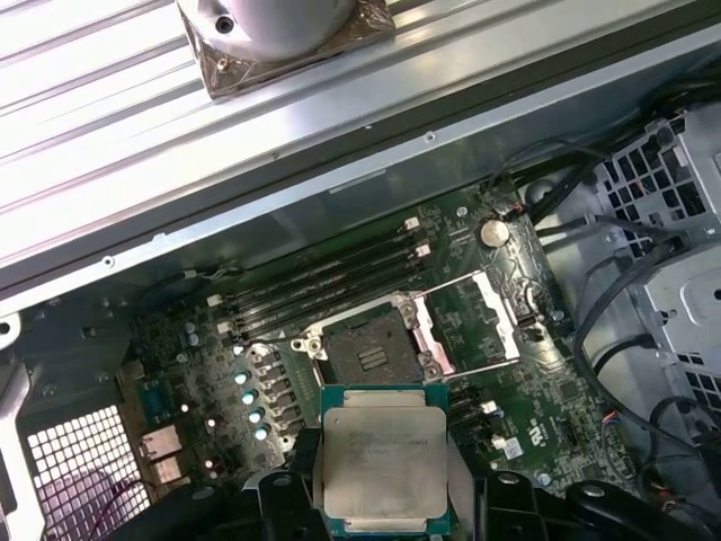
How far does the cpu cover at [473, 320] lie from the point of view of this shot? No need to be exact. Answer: 319 mm.
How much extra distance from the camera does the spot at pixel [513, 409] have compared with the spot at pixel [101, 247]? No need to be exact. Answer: 136 mm.
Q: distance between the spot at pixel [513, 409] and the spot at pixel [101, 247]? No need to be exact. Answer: 273 mm.
